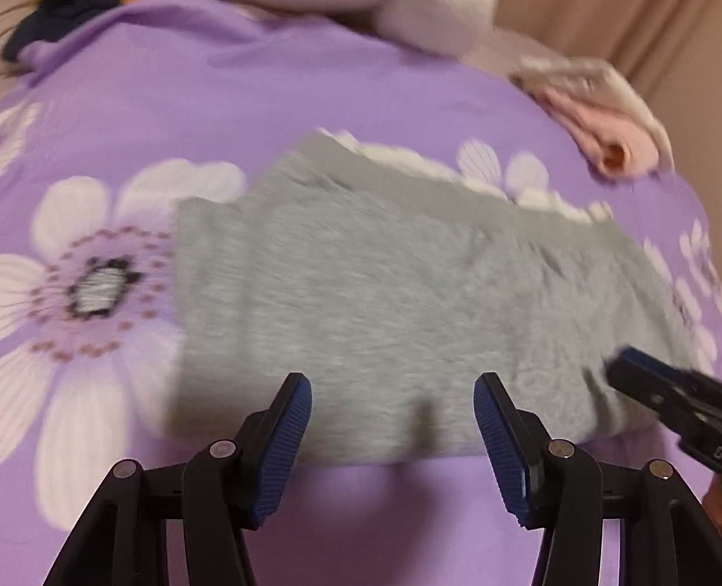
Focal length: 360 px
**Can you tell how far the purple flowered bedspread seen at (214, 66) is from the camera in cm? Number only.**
30.8

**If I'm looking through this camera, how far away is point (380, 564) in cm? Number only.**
12.5

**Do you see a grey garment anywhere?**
Yes

